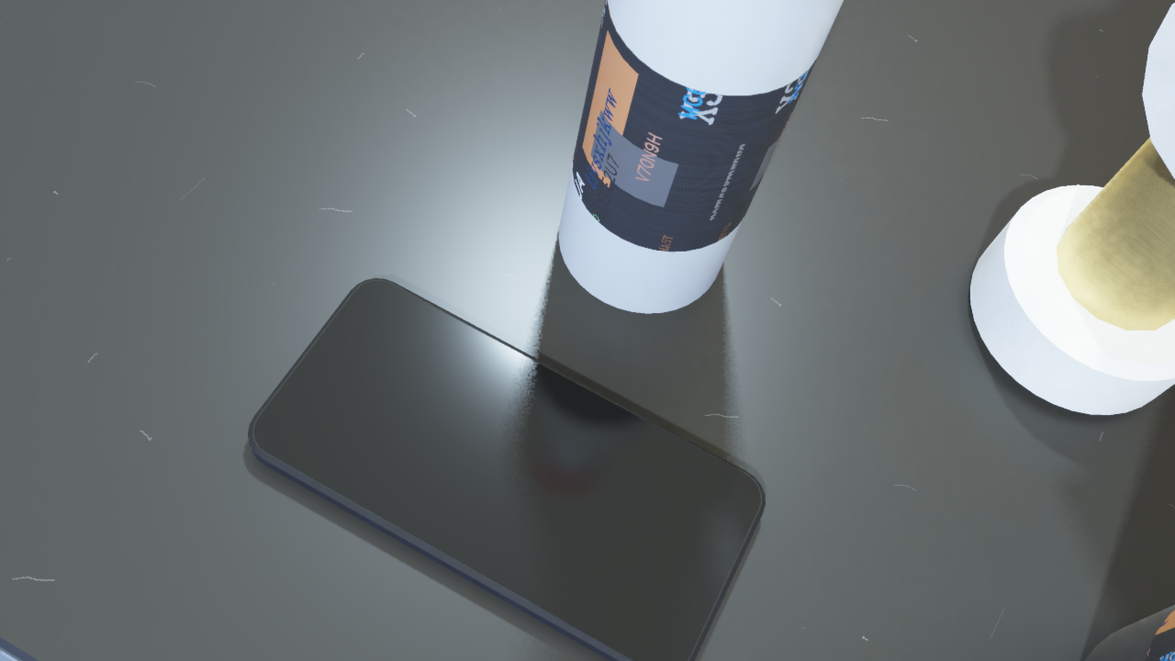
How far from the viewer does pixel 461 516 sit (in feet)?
1.10

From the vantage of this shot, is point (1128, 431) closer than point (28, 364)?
No

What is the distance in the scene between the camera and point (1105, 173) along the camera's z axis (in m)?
0.45

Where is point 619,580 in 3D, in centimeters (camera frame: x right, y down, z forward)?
(0.9, 7.5, 33.3)

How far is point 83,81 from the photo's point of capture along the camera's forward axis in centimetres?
40.2

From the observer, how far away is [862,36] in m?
0.47

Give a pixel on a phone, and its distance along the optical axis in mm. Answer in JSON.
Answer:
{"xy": [511, 475], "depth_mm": 344}

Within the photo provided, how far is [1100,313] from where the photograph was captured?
1.207 ft

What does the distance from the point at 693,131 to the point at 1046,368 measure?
162 mm

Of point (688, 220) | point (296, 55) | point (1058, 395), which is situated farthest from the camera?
point (296, 55)

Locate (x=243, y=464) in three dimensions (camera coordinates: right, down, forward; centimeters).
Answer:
(-10.5, 4.1, 34.3)

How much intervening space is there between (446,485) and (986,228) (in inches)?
9.09

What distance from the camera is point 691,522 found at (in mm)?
345

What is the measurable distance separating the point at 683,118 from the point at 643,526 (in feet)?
0.41

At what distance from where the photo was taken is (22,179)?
0.38 metres

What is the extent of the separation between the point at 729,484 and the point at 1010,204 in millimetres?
175

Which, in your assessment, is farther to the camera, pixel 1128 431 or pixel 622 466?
pixel 1128 431

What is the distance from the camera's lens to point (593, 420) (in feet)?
1.17
